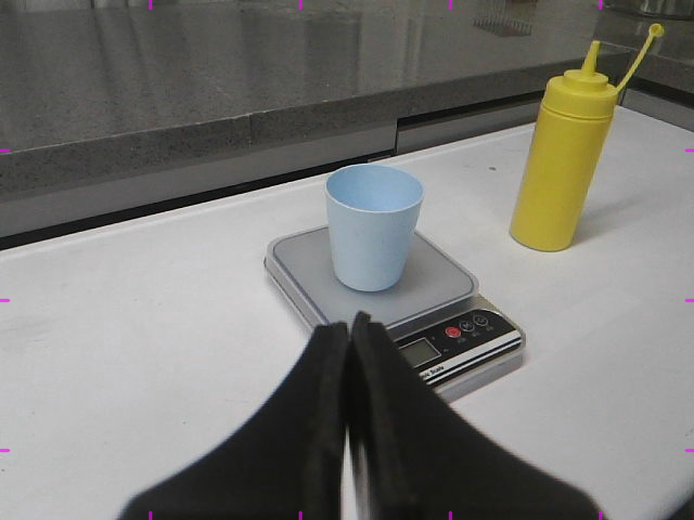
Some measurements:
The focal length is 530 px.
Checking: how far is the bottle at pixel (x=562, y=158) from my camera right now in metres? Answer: ~0.497 meters.
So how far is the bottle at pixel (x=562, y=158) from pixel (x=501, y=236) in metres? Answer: ~0.111 meters.
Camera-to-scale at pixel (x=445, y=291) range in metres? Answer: ~0.435 meters.
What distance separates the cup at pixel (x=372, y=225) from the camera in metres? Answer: ~0.378 meters.
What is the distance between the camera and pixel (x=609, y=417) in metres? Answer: ~0.380 meters.
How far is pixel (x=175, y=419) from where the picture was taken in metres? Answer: ~0.364 meters.
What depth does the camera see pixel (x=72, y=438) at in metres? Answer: ~0.349 meters.
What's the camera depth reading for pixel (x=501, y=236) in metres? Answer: ~0.574 meters.
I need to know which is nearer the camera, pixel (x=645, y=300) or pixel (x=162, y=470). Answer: Pixel (x=162, y=470).
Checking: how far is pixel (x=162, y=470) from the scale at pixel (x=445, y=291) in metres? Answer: ~0.241 meters.
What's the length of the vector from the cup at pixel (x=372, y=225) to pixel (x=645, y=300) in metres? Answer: ~0.288 meters.
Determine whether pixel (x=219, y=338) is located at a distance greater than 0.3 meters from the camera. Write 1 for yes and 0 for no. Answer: 1
